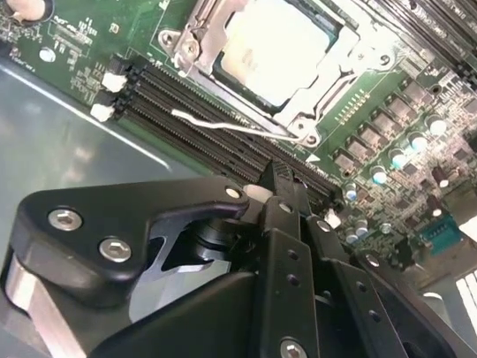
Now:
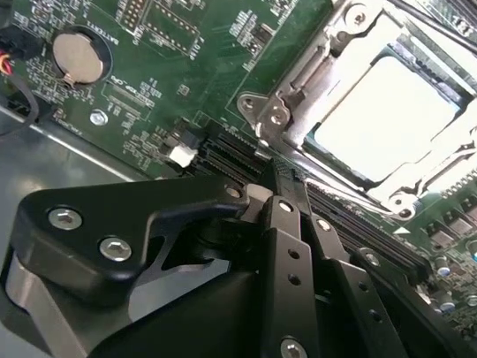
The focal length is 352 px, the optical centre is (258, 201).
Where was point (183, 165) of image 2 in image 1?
[115, 91]
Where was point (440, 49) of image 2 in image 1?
out of view
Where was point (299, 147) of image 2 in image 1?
[211, 75]
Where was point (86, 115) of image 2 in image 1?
[36, 52]
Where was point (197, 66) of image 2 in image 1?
[122, 6]
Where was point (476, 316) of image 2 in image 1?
[393, 245]
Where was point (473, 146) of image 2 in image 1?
[352, 72]
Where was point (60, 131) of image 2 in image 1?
[15, 67]
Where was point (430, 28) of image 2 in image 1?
out of view
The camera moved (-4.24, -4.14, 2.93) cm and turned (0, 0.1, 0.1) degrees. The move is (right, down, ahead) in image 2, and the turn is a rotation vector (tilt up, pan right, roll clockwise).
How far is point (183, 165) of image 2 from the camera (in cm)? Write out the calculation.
Match in image 1: (115, 91)
Lens distortion: small
Corrected for the turn = (115, 91) rotated by (0, -0.1, -0.1) degrees = (114, 91)
Disparity in y = 91 - 165 = -74 px
Pixels from centre = 91 - 201 = -110 px
Depth = (focal length * move down - pixels from centre * move ahead) / disparity = (352 * (-4.14) - (-110) * 2.93) / (-74) = (-1457.28 - (-322.3)) / (-74) = -1134.98 / (-74) = 15.3 cm
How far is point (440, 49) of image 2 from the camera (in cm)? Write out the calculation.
Match in image 1: out of view, so can't triangulate
Depth ~ 12.4 cm
